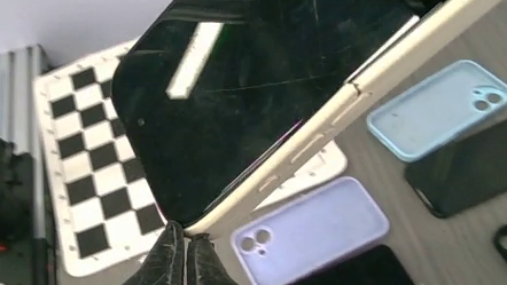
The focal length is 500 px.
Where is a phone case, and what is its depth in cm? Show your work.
Position in the image: (333, 221)
Endpoints: (244, 265), (374, 202)
Size in the image = sqrt((374 - 244)^2 + (265 - 202)^2) = 144 px
True size: about 15.1 cm
Depth = focal length * true size / size in the image = 500 * 15.1 / 144 = 52.4 cm
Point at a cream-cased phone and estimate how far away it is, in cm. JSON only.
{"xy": [309, 17], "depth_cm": 12.2}
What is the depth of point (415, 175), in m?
0.523
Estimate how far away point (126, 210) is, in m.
0.582
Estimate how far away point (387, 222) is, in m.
0.503
